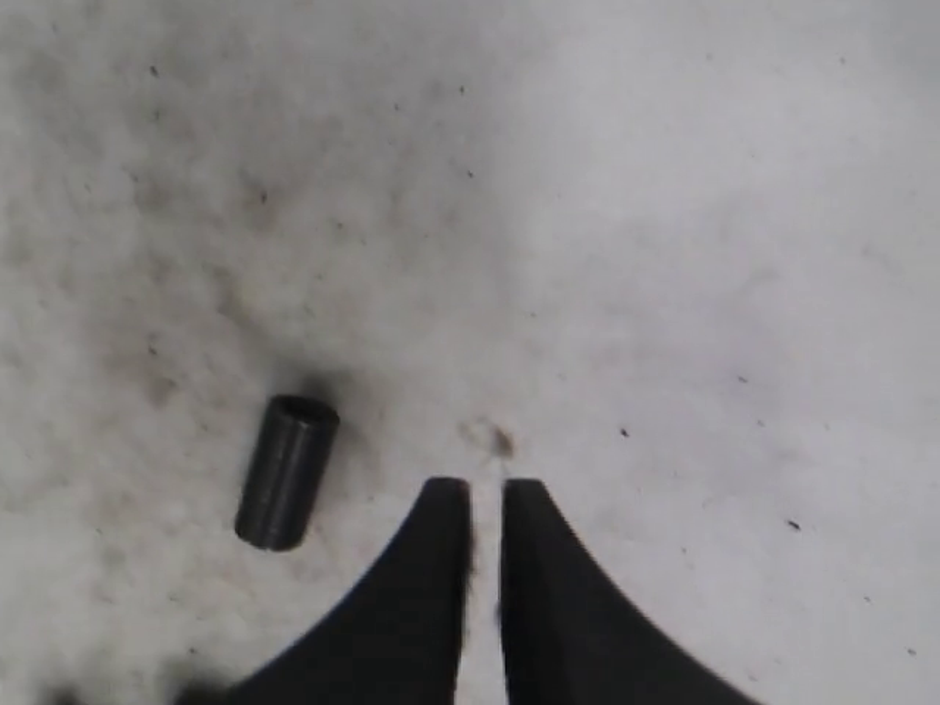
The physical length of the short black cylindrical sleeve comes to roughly 3.8 centimeters.
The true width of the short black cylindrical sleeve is 1.8 centimeters.
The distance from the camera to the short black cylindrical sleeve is 17.6 centimeters.
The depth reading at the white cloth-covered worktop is 17.6 centimeters.
